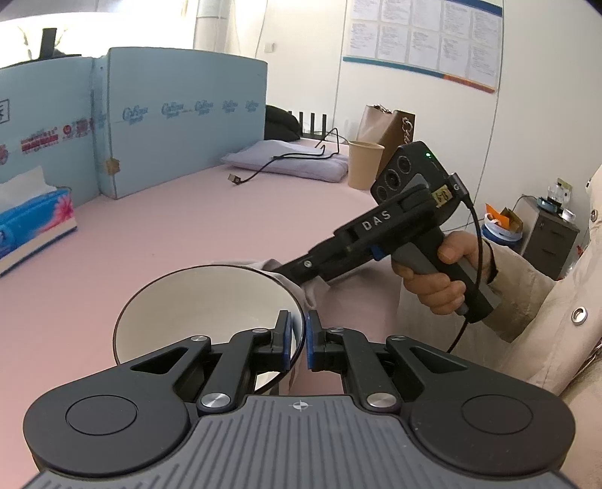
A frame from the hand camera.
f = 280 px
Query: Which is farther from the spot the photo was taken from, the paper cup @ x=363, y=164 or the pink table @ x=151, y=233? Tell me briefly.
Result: Looks like the paper cup.
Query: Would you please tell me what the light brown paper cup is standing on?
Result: The pink table.
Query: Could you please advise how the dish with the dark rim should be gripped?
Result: Gently pinch it by its rim.
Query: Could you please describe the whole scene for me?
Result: A black gripper at the bottom of the view is at a pale, dark-rimmed dish by a pink table, while a person in a beige coat holds another black device marked DAS. Light blue cardboard, a pack of tissues, a paper cup and a cable are on the table. A printed sheet hangs on the white wall behind.
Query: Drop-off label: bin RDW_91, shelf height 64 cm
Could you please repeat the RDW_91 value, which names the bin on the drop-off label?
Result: The bin on the drop-off label is RDW_91.
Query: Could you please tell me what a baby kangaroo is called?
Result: A joey.
